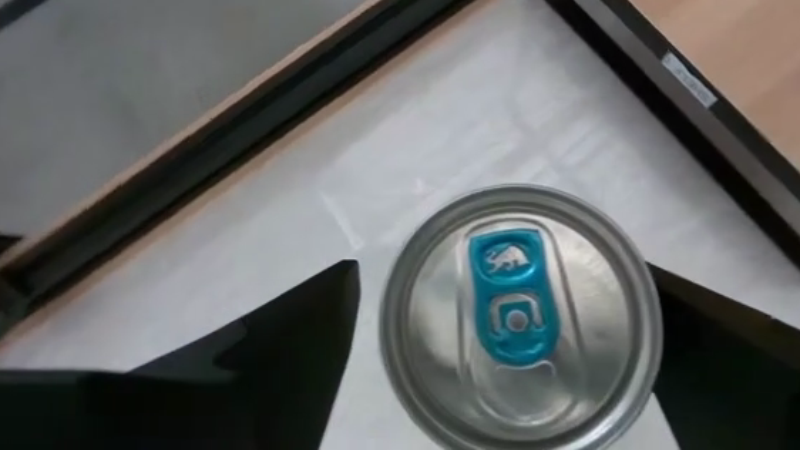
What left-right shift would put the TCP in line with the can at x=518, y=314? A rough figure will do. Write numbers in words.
three millimetres to the right
